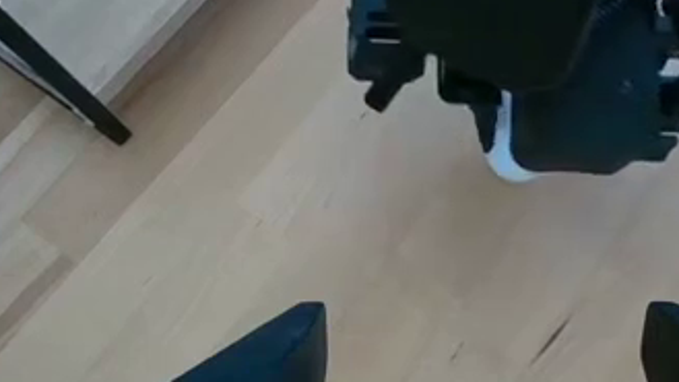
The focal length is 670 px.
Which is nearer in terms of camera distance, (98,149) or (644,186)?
(644,186)

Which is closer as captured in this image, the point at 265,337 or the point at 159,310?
the point at 265,337

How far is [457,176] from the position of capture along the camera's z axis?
15.20 inches

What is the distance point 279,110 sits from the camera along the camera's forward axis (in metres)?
0.42

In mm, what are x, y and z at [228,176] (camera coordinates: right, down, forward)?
(-64, -8, 405)

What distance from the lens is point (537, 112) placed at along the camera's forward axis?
0.767ft

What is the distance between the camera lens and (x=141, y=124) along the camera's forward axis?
1.395 ft

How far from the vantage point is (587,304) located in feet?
1.14

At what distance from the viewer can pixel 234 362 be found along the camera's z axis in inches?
3.27

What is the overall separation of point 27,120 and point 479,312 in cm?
29.8

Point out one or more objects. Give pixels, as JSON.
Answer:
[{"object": "bottle", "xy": [512, 162]}]

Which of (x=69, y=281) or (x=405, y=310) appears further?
(x=69, y=281)

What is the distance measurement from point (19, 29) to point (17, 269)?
0.15 metres

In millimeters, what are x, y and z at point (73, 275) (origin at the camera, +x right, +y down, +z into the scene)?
(-149, 48, 395)

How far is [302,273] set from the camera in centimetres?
37.7

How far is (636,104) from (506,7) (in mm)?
81

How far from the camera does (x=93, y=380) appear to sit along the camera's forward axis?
0.37 m

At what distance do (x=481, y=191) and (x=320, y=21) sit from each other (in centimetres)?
15.3
